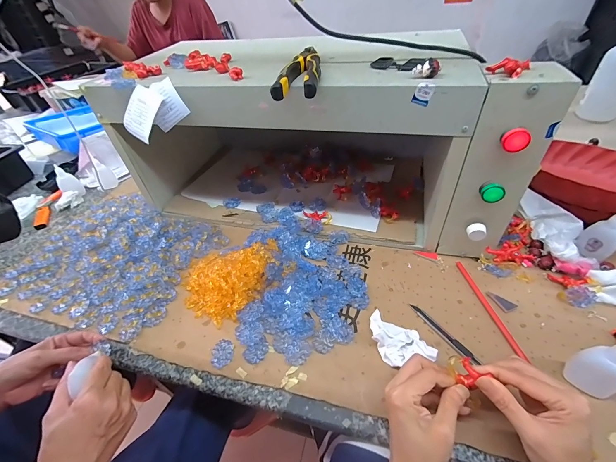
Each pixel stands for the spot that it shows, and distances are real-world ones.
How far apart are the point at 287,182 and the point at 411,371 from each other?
0.466 meters

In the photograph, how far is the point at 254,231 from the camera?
586mm

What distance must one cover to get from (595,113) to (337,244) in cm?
88.1

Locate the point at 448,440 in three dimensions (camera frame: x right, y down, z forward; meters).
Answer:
(0.132, 0.196, 0.272)

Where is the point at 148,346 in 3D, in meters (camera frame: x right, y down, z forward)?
(-0.235, 0.170, 0.427)

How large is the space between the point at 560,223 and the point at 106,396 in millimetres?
683

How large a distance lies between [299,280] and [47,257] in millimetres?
510

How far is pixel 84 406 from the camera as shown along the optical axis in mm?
280

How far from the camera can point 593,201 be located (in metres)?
0.452

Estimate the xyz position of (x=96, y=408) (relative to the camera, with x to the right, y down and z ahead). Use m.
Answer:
(-0.206, 0.174, 0.283)

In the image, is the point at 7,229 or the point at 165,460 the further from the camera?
the point at 165,460

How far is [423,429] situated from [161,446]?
38.7 centimetres

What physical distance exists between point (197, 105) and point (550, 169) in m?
0.716

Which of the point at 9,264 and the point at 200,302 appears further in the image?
the point at 9,264

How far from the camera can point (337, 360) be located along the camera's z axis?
0.387 metres

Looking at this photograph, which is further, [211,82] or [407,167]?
[407,167]

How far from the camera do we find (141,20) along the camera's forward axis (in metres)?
1.666

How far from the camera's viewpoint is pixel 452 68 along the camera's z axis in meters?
0.368

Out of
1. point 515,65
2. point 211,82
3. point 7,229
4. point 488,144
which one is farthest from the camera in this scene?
point 211,82

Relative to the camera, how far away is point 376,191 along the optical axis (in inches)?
23.33

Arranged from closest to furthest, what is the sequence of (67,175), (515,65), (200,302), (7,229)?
(7,229)
(515,65)
(200,302)
(67,175)

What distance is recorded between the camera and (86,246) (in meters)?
0.582

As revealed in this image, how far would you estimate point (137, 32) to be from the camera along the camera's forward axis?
170.0cm
